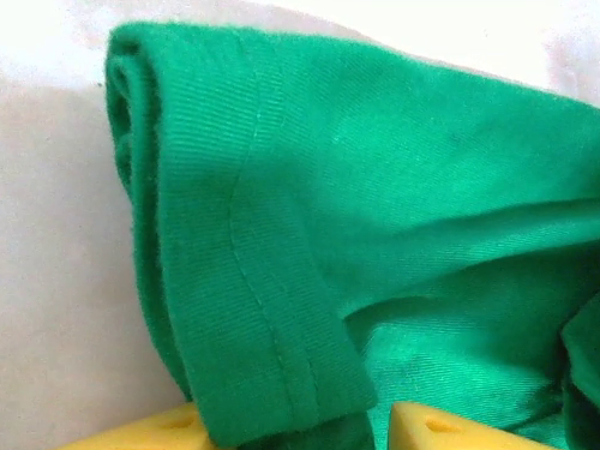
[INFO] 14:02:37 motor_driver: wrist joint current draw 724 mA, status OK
Q: Which is farther away in this picture, point [274, 313] or point [535, 367]?
A: point [535, 367]
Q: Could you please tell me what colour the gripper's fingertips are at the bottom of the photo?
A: The gripper's fingertips are yellow.
Q: What's the camera's distance to point [153, 79], in meters? Number only.
A: 0.065
Q: Looking at this photo, what's the depth of the t-shirt @ [411, 199], in meters? Number only.
A: 0.110
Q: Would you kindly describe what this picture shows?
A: A close-up view shows a piece of green fabric with a stitched hem lying on a pale surface, with two yellow gripper fingers at the bottom edge.
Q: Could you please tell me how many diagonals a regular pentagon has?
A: A regular pentagon has five diagonals.
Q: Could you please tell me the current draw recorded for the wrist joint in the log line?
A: 724 mA
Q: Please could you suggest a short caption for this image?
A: Green fabric near a yellow gripper
